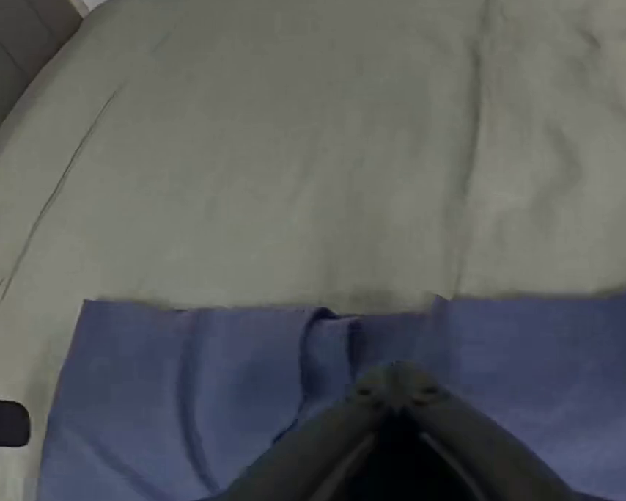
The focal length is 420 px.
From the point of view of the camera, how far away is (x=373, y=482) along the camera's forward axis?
0.079 m

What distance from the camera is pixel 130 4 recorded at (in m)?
0.828

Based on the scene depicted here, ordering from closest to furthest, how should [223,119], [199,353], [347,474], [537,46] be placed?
[347,474]
[199,353]
[537,46]
[223,119]

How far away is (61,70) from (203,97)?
59.8 centimetres

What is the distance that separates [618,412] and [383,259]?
0.153 m

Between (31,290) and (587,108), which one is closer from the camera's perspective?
(587,108)

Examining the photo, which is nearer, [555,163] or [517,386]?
[517,386]

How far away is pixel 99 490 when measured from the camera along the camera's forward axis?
226mm

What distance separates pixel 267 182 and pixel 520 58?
0.224 m

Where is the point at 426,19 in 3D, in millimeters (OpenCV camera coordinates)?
(104, -222, 347)

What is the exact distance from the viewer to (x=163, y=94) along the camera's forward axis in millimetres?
468

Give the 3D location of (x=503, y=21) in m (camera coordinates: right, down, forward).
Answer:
(0.167, -0.205, 0.307)

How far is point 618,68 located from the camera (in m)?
0.235

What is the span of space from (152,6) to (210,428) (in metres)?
0.821

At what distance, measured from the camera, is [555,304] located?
182 millimetres

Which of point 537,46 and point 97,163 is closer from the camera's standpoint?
point 537,46

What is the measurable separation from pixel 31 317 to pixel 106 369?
0.536 ft

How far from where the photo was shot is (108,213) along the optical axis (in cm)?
38.6

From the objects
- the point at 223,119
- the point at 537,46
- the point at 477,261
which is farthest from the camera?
the point at 223,119

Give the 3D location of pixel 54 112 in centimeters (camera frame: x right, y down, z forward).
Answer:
(-46.4, -22.0, 62.5)

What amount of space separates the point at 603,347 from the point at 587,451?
0.165 feet

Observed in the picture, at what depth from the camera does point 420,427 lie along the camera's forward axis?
0.249 feet

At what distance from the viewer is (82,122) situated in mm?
535
